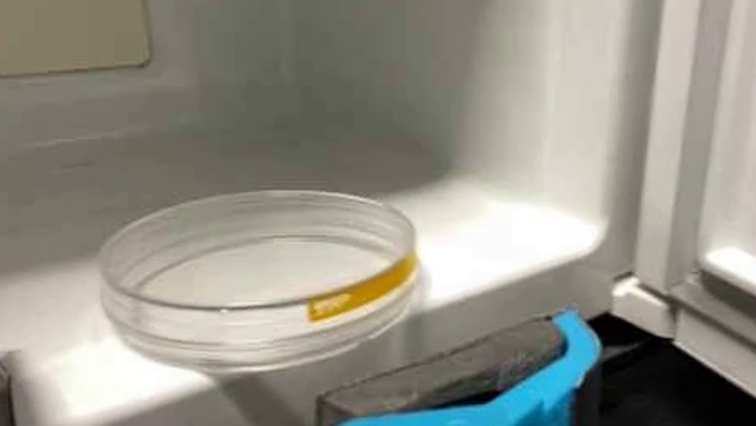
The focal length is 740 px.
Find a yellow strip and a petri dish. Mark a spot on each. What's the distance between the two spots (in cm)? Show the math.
Yellow strip: pixel (340, 302), depth ~ 20.2 cm
Petri dish: pixel (266, 279), depth ~ 24.8 cm
Gap across the image ~ 3.3 cm
Depth gap = 24.8 - 20.2 = 4.6 cm
Straight-line distance = sqrt(gap across the image**2 + depth gap**2) = sqrt(3.3**2 + 4.6**2) = 5.7 cm
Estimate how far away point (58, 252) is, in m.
0.277
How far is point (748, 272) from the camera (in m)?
0.235
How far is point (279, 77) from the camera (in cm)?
48.2
